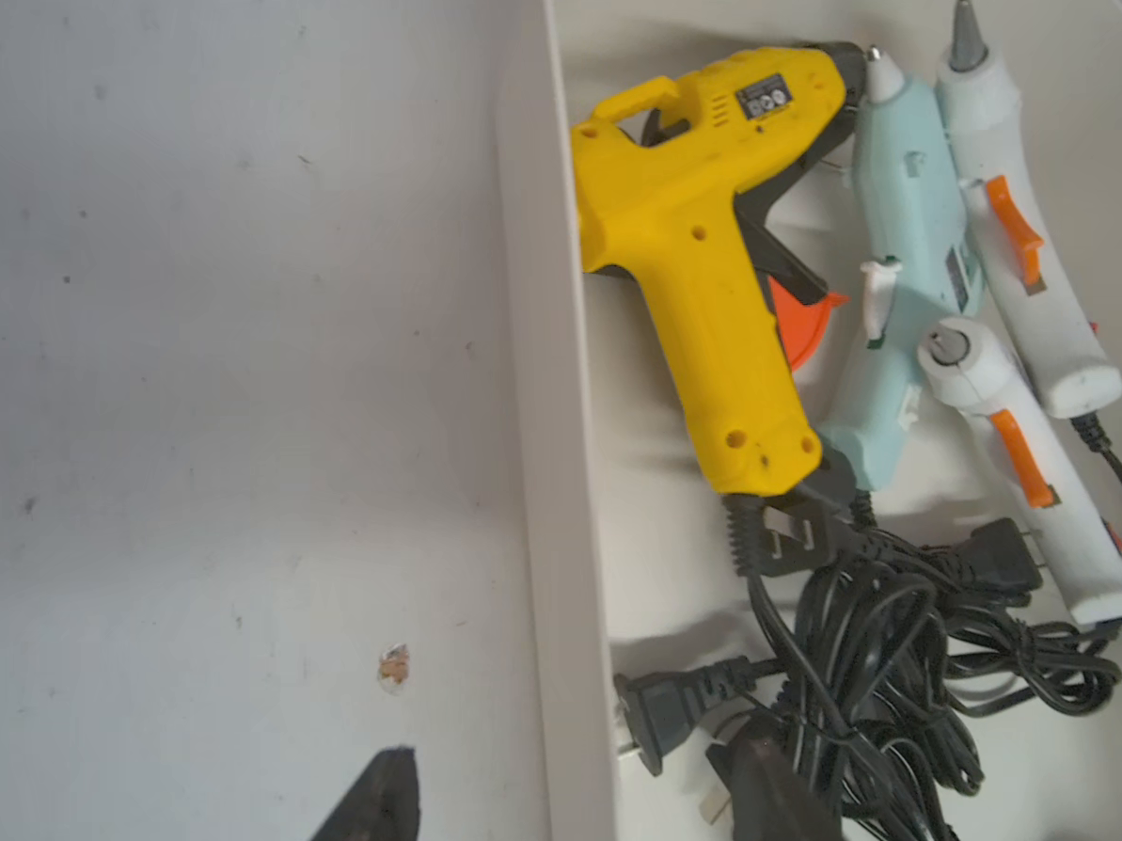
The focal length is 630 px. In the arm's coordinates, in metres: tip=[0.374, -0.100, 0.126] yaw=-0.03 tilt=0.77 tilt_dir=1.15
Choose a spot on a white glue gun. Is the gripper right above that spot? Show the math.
White glue gun: pixel (971, 369)
Spot straight below the gripper: (395, 638)
Offset right in the picture ~ 0.183 m
Offset up in the picture ~ 0.080 m
Picture right, in the arm's axes = (cos(yaw), sin(yaw)) = (cos(-0.03), sin(-0.03)) = (1.000, -0.030)
Picture up, in the arm's axes = (-sin(yaw), cos(yaw)) = (0.030, 1.000)
Move = offset right * picture right + offset up * picture up = 0.183 * (1.000, -0.030) + 0.080 * (0.030, 1.000) = (0.185, 0.075) m
Target = tip + move = (0.374, -0.100) + (0.185, 0.075) = (0.559, -0.025) m
Distance to move = sqrt(0.185**2 + 0.075**2) = 0.200 m
Lined up (within 0.02 m)? 0.200 >= 0.02, so no
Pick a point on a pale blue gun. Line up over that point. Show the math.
Pale blue gun: pixel (926, 278)
Spot straight below the gripper: (395, 638)
Offset right in the picture ~ 0.185 m
Offset up in the picture ~ 0.115 m
Picture right, in the arm's axes = (cos(yaw), sin(yaw)) = (cos(-0.03), sin(-0.03)) = (1.000, -0.030)
Picture up, in the arm's axes = (-sin(yaw), cos(yaw)) = (0.030, 1.000)
Move = offset right * picture right + offset up * picture up = 0.185 * (1.000, -0.030) + 0.115 * (0.030, 1.000) = (0.188, 0.109) m
Target = tip + move = (0.374, -0.100) + (0.188, 0.109) = (0.562, 0.009) m
Distance to move = sqrt(0.188**2 + 0.109**2) = 0.217 m
Already lined up (within 0.02 m)? 0.217 >= 0.02, so no
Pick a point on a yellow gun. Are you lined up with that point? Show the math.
Yellow gun: pixel (675, 196)
Spot straight below the gripper: (395, 638)
Offset right in the picture ~ 0.071 m
Offset up in the picture ~ 0.122 m
Picture right, in the arm's axes = (cos(yaw), sin(yaw)) = (cos(-0.03), sin(-0.03)) = (1.000, -0.030)
Picture up, in the arm's axes = (-sin(yaw), cos(yaw)) = (0.030, 1.000)
Move = offset right * picture right + offset up * picture up = 0.071 * (1.000, -0.030) + 0.122 * (0.030, 1.000) = (0.075, 0.120) m
Target = tip + move = (0.374, -0.100) + (0.075, 0.120) = (0.449, 0.020) m
Distance to move = sqrt(0.075**2 + 0.120**2) = 0.142 m
Lined up (within 0.02 m)? 0.142 >= 0.02, so no
